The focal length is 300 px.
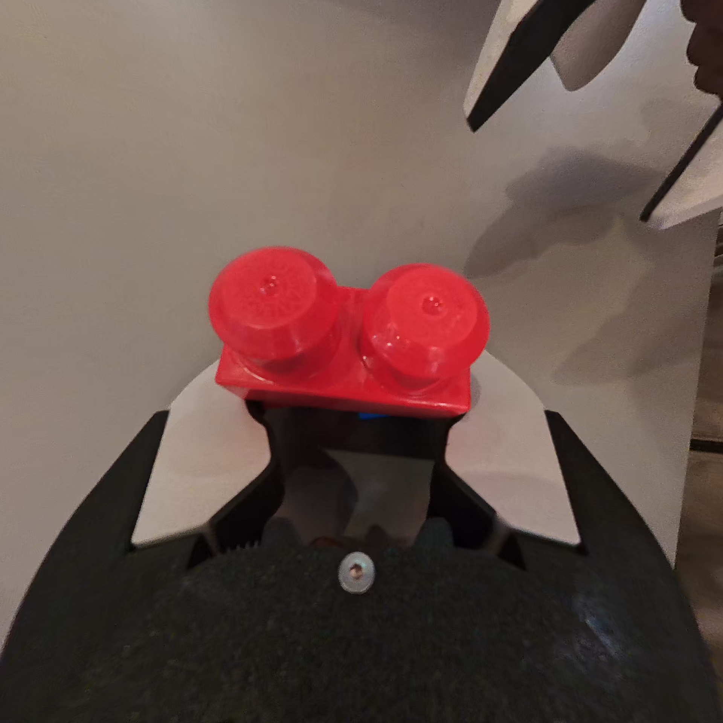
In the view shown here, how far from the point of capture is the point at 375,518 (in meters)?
0.131

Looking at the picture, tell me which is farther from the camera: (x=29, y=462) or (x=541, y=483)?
(x=29, y=462)

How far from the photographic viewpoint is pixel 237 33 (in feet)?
0.556

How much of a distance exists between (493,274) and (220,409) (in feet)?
0.439

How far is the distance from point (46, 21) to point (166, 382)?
0.724 ft

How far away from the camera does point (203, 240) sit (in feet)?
0.495

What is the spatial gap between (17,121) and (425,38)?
0.224m

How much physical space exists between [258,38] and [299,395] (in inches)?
8.39

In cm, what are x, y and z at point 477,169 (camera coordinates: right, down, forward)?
(6.0, -9.9, 15.7)

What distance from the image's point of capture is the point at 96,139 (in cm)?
15.9

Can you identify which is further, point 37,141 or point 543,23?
point 37,141

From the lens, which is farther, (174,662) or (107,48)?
(107,48)

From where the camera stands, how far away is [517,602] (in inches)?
1.80

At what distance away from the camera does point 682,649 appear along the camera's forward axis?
0.145ft

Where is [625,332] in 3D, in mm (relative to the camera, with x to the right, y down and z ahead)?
(125, -14, 144)

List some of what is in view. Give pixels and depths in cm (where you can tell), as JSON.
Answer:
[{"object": "blue block", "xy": [369, 415]}, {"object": "red two-stud block", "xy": [344, 352], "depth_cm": 7.7}]

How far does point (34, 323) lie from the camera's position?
144 mm

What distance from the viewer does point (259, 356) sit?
0.199 ft
